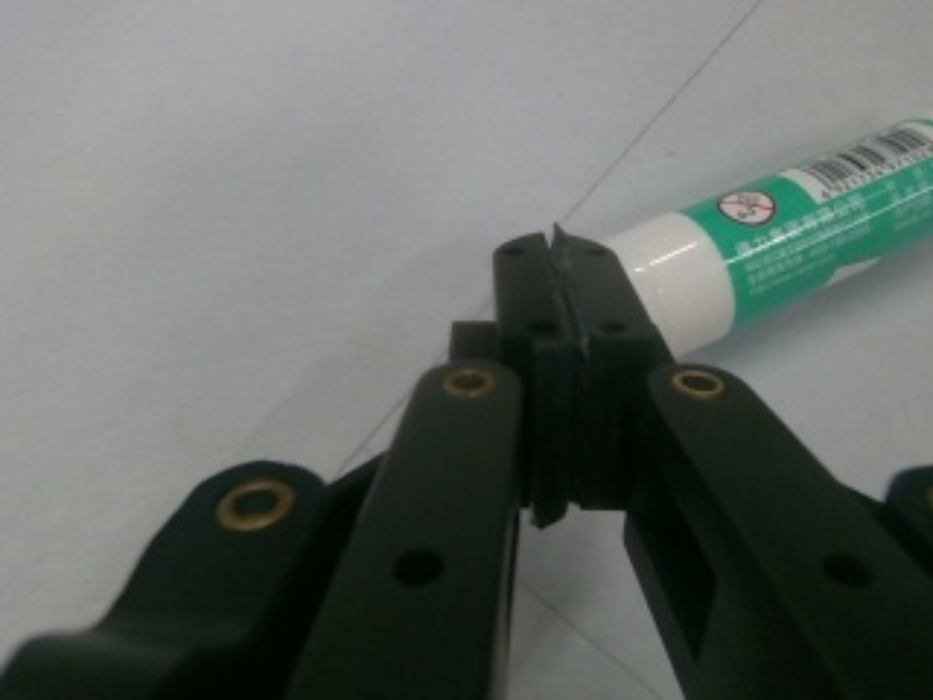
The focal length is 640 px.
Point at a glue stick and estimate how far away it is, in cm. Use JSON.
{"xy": [739, 255], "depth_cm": 11.0}
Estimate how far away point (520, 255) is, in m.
0.11
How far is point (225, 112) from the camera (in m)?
0.14
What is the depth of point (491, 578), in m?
0.05
